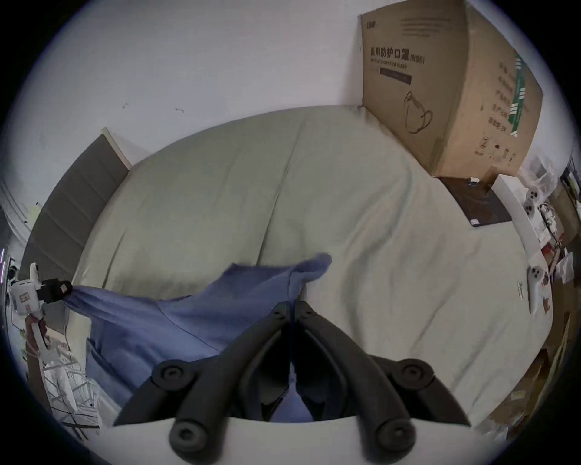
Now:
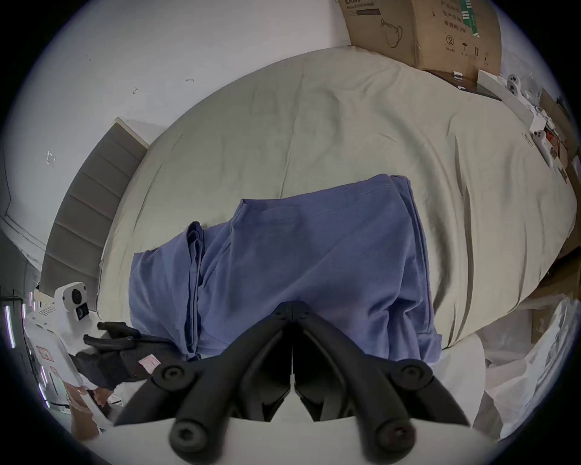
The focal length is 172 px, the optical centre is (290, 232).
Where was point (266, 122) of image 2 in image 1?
[220, 266]
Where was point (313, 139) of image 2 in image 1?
hidden
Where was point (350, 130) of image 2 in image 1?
hidden
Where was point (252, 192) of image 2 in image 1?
hidden
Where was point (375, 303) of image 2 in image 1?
out of view
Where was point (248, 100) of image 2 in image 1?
[217, 187]
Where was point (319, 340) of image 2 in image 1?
on the gripper
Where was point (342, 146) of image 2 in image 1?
hidden
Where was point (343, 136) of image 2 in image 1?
hidden
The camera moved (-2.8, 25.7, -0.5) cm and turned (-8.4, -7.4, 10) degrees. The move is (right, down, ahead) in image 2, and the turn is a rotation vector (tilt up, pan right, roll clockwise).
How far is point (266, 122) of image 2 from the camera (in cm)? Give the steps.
Match in image 1: (220, 266)
Lens distortion: too large to triangulate
Estimated depth ≈ 30.2 cm
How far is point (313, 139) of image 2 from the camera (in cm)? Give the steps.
Match in image 1: hidden, so can't triangulate
Estimated depth ≈ 23.4 cm
